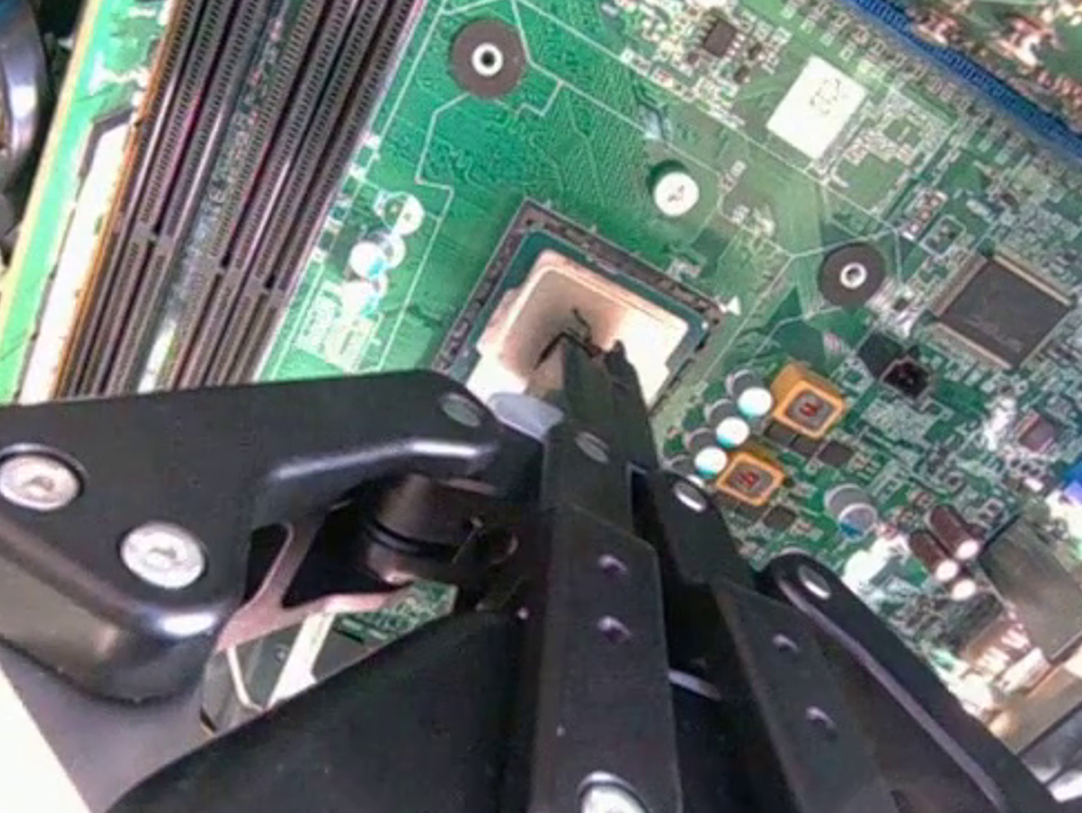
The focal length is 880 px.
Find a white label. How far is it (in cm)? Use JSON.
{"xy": [824, 96], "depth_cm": 14.5}
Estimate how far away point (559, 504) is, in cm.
9.7
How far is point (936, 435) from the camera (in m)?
0.179
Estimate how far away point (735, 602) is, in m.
0.098
